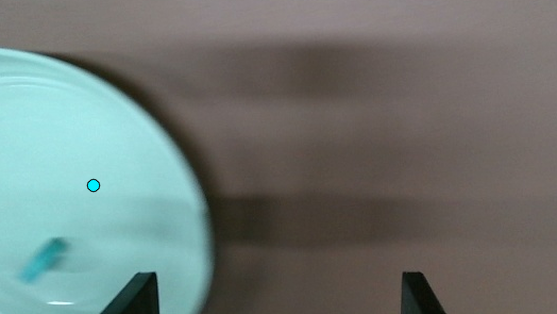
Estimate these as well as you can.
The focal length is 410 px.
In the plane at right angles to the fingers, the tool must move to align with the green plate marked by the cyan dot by 110mm to the left and 23mm up.
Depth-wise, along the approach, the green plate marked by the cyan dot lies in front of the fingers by 67mm.
